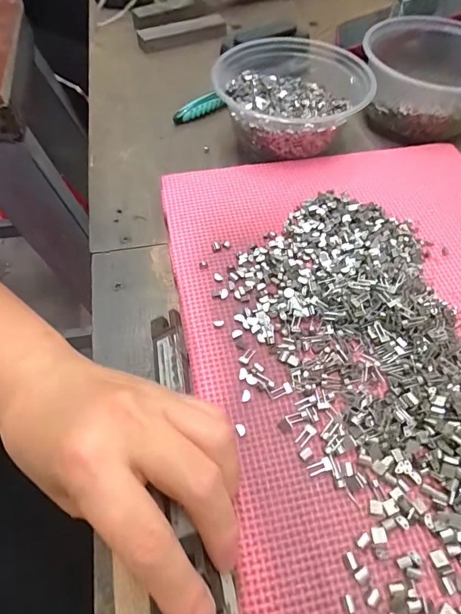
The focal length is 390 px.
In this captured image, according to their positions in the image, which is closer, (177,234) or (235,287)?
(235,287)

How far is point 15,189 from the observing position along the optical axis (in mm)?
601

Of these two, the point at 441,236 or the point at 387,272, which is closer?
the point at 387,272

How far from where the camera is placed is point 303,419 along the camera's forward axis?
8.45 inches

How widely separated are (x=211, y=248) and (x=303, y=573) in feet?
0.646

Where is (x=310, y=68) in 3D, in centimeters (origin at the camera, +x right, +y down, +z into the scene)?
(9.2, -27.7, 45.3)

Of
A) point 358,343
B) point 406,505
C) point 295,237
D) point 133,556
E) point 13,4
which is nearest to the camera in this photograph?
point 133,556

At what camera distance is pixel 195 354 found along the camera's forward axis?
0.780ft

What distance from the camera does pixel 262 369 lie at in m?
0.229

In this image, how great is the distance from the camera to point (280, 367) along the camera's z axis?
0.231m

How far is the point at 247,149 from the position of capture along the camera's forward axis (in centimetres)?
34.8

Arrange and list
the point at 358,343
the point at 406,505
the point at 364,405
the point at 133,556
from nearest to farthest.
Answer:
the point at 133,556
the point at 406,505
the point at 364,405
the point at 358,343

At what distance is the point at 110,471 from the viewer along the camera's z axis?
0.477 feet

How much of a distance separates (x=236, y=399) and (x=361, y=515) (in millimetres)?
83

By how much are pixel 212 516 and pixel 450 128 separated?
38.1cm

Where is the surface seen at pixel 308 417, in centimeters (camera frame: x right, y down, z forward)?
(4.3, 6.1, 21.5)

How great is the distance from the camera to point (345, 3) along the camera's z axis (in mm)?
581

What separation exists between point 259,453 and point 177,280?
12.6cm

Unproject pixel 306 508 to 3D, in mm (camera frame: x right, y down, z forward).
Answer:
(37, 99, 192)

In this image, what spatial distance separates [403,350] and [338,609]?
135 millimetres

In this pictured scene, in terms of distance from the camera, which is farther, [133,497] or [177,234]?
[177,234]

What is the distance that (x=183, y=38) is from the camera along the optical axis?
47.8 centimetres

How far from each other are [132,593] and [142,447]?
85 millimetres
